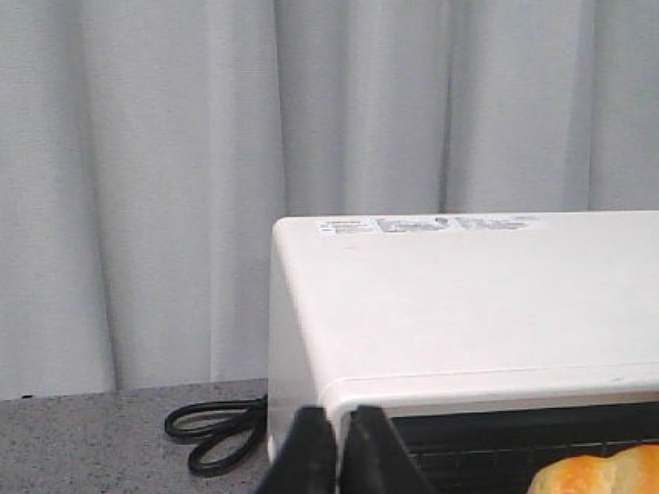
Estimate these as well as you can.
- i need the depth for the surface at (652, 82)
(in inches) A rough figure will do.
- 26 inches
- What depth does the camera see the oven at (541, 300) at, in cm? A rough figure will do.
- 37 centimeters
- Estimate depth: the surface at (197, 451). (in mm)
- 563 millimeters
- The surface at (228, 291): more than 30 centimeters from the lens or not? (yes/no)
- yes
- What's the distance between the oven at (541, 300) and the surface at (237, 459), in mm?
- 285 millimeters
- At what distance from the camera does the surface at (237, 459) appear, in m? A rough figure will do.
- 0.56 meters
